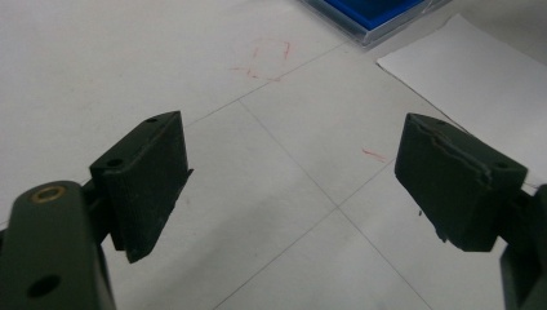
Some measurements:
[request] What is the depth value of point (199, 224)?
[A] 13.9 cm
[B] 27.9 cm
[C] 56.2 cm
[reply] A
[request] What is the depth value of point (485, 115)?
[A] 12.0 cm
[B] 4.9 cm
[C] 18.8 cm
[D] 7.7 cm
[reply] C
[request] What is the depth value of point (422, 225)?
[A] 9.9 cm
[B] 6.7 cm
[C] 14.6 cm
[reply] C
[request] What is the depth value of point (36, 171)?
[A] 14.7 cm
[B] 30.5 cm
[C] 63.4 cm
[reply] A
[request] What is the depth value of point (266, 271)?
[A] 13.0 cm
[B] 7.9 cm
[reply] A
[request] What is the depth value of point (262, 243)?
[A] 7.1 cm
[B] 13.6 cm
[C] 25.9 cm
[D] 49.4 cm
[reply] B
